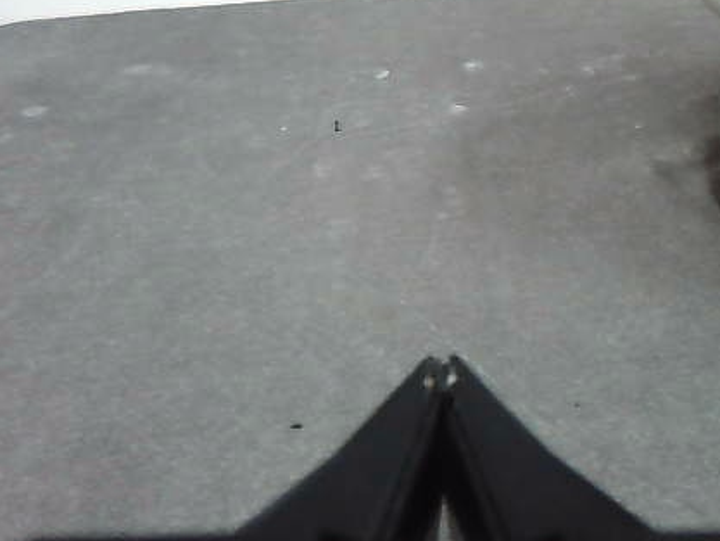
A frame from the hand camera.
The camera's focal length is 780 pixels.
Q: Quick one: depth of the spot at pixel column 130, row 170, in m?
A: about 0.458 m
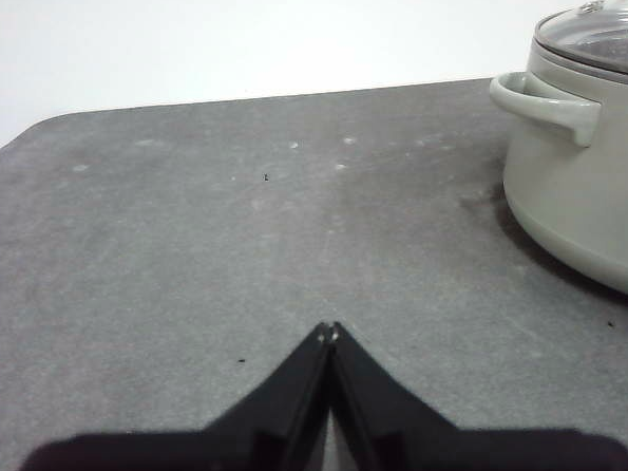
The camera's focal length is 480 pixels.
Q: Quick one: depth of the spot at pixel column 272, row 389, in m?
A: about 0.092 m
